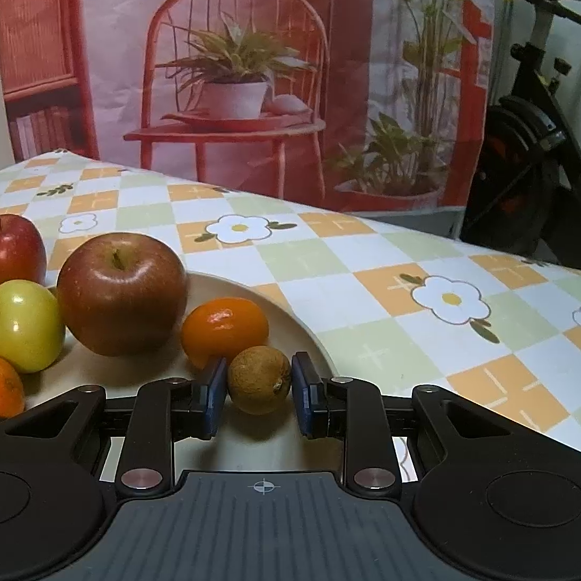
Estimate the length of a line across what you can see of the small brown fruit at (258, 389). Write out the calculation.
Actual size ≈ 2.5 cm
Edge pixels: (258, 345), (258, 415)
Apparent size = 415 − 345 = 70 px
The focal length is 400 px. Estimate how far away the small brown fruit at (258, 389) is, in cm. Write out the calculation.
Distance from the camera = focal length × actual size ÷ apparent size = 400 × 2.5 ÷ 70 = 14.3 cm
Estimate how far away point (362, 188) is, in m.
1.006
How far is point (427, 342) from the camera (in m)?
0.209
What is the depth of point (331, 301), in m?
0.244
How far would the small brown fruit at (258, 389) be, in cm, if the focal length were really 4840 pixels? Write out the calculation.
Distance from the camera = focal length × actual size ÷ apparent size = 4840 × 2.5 ÷ 70 = 172.9 cm
